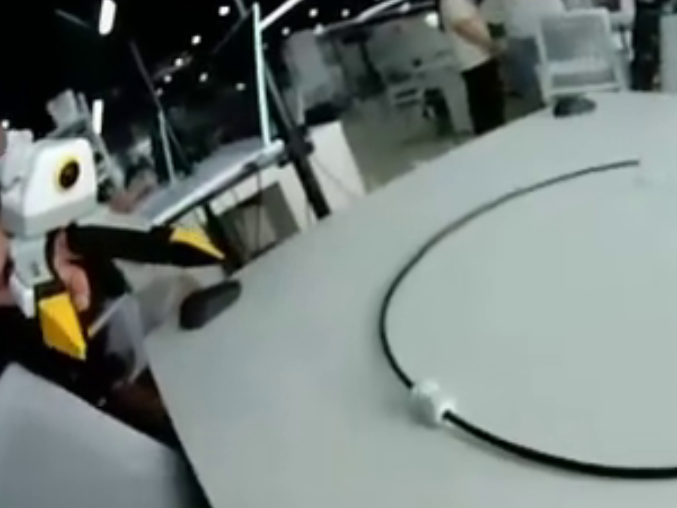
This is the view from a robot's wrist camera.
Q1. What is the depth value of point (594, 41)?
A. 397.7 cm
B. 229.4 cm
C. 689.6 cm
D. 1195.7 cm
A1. B. 229.4 cm

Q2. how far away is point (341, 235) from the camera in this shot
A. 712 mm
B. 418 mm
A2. A. 712 mm

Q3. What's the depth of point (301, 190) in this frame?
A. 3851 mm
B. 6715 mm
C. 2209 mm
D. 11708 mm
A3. C. 2209 mm

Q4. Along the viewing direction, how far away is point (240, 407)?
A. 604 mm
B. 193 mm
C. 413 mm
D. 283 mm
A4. C. 413 mm

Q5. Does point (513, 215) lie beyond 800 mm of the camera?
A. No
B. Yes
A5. A. No

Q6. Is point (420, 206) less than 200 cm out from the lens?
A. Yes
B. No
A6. A. Yes

